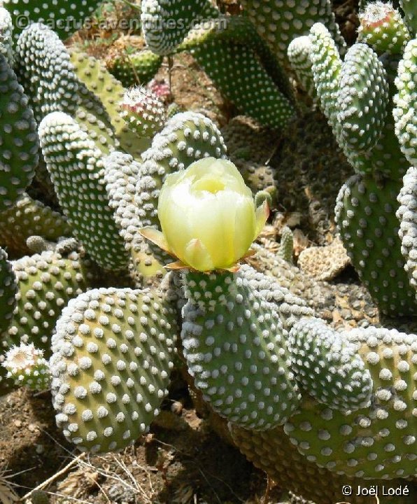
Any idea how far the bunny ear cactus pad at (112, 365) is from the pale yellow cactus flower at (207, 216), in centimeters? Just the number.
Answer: 9.9
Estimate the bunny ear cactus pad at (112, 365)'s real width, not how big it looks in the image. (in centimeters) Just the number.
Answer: 5.3
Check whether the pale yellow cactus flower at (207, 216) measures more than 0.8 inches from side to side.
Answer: yes
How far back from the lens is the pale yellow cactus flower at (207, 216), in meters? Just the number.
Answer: 0.388
